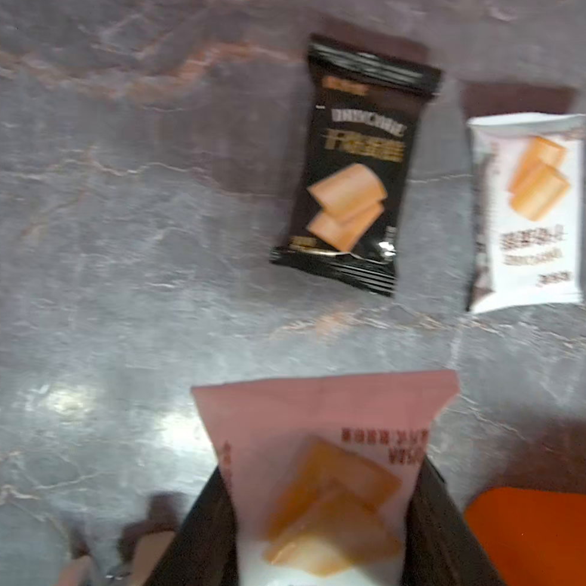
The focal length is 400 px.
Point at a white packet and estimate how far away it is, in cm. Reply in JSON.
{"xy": [527, 146], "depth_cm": 16.6}
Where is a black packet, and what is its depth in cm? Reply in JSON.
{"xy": [371, 89], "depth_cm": 15.0}
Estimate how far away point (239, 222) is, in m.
0.166
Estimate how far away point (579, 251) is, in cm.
19.5
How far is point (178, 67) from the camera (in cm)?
15.3
